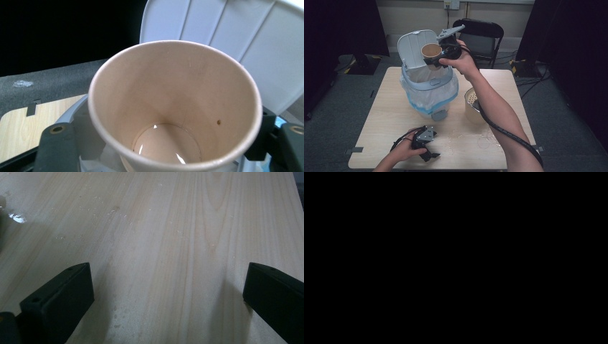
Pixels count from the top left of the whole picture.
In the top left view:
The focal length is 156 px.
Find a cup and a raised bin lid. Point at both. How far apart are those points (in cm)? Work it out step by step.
Cup: pixel (172, 107), depth ≈ 13.9 cm
Raised bin lid: pixel (222, 32), depth ≈ 14.6 cm
Offset in the image plane ≈ 8.5 cm
Depth offset = 14.6 − 13.9 = 0.7 cm
Distance = √(offset in the image plane² + depth offset²) = √(8.5² + 0.7²) = 8.5 cm
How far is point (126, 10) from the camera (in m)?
1.210
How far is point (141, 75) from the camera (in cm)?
10.3
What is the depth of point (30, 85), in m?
1.392
